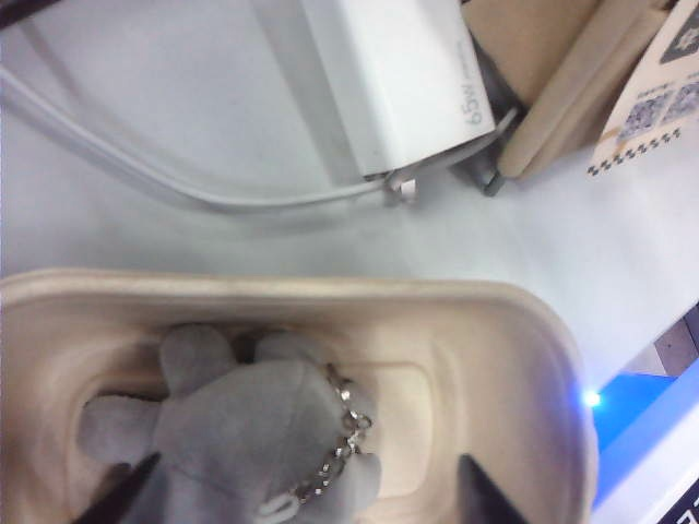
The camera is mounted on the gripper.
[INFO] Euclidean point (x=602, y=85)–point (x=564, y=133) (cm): 2
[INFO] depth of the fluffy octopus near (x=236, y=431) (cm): 12
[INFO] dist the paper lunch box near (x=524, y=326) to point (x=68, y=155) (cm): 15
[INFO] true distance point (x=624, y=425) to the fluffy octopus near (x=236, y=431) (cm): 22
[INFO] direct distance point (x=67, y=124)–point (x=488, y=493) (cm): 15
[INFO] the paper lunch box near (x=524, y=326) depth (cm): 16
